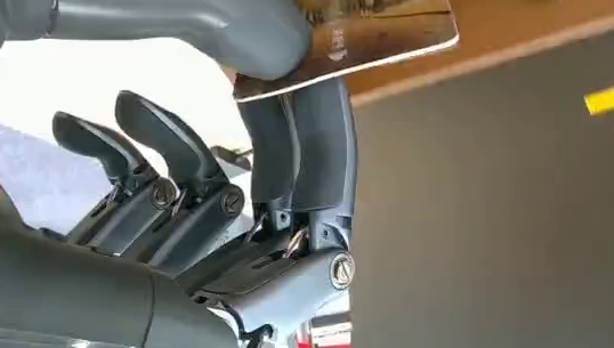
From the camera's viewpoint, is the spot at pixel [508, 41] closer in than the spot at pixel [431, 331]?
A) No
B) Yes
B)

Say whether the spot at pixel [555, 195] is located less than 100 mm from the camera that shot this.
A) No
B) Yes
A)

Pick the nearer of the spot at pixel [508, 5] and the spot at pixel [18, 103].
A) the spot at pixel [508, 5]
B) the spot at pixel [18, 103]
A)

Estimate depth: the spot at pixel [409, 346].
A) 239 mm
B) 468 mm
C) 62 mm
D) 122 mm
A)

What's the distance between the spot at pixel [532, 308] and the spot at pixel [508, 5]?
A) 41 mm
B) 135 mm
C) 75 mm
B)

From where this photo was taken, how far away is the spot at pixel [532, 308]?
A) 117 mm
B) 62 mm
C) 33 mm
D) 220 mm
D)

